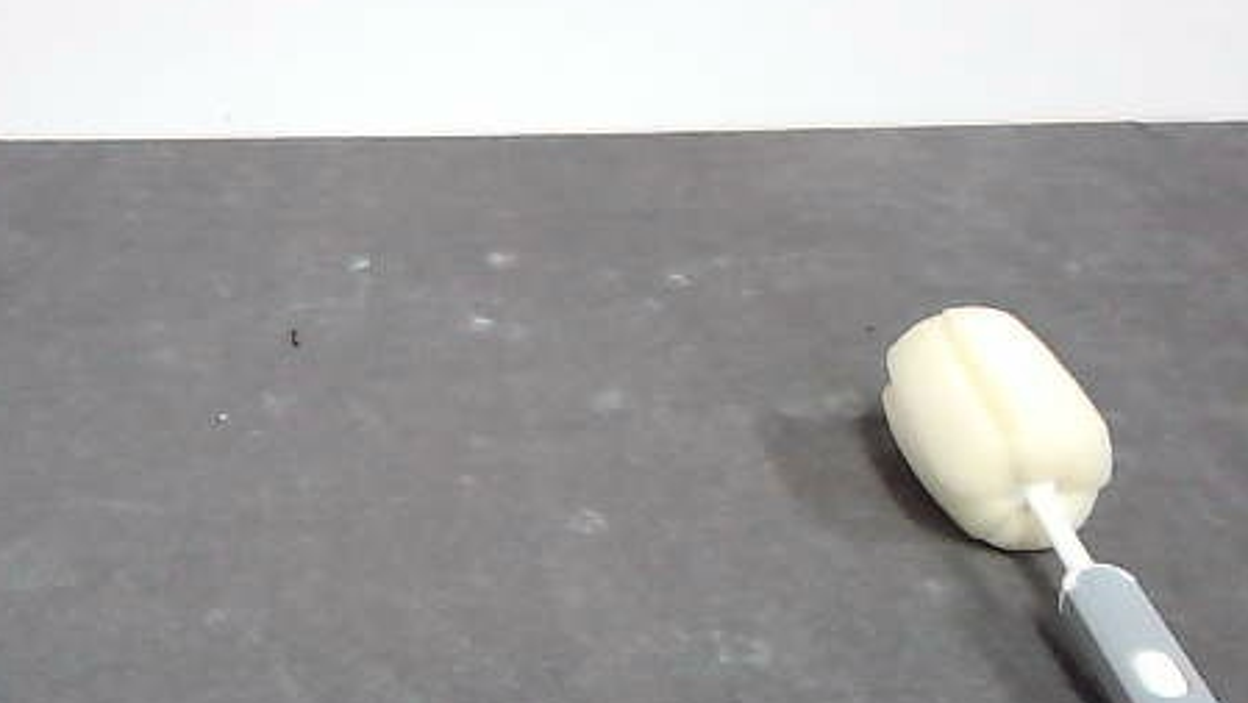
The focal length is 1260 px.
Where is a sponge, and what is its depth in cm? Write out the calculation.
Position in the image: (988, 415)
Edge pixels: (920, 479), (1069, 373)
Apparent span = √((1069 - 920)² + (479 - 373)²) = 183 px
Real span ≈ 5.2 cm
Depth = focal length · real span / apparent span = 1260 · 5.2 / 183 = 35.8 cm
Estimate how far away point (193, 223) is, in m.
0.601
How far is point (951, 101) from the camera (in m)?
0.751
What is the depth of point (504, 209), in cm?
62.4
